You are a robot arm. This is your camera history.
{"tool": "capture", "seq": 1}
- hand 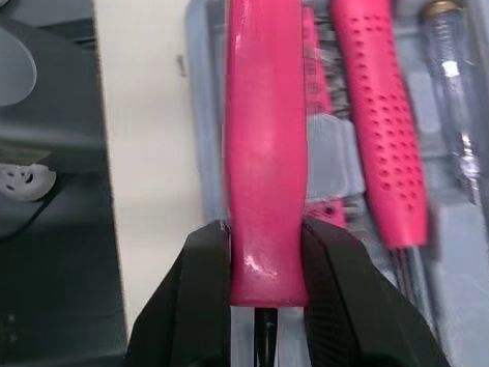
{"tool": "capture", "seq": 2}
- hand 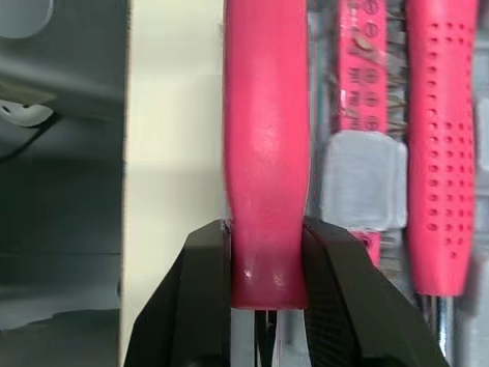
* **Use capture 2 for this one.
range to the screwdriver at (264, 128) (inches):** 3.5
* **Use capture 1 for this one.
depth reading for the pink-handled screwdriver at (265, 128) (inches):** 3.6
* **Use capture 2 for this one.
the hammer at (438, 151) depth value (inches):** 5.1
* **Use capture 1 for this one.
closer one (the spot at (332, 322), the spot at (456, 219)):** spot at (332, 322)
